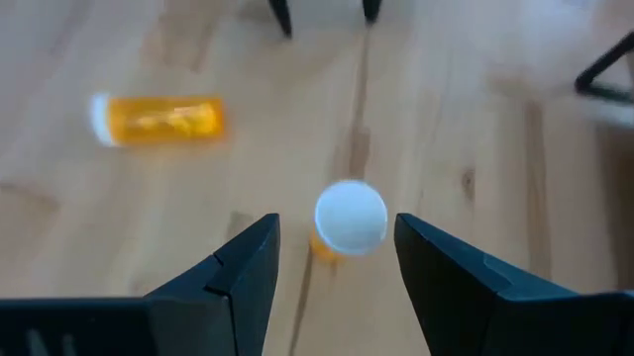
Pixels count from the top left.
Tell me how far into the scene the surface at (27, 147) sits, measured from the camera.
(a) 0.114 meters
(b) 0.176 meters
b
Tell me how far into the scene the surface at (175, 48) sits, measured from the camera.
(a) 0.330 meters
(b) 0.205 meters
b
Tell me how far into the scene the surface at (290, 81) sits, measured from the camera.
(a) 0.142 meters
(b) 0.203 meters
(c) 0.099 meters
b
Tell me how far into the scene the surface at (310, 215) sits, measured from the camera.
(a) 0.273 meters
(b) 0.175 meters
b
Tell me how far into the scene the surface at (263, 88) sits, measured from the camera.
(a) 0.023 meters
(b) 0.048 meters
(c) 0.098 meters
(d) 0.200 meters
d
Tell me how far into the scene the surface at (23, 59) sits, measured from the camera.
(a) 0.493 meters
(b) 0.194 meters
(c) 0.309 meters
b
